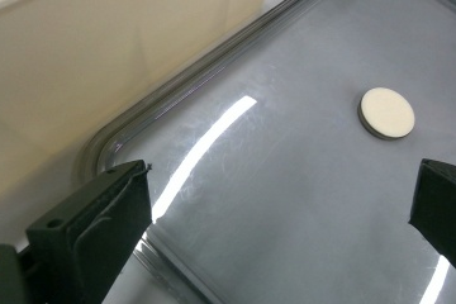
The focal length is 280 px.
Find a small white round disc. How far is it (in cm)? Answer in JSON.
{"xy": [386, 112], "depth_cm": 17.0}
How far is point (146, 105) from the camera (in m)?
0.146
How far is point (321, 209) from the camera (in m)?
0.143
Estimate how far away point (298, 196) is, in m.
0.143
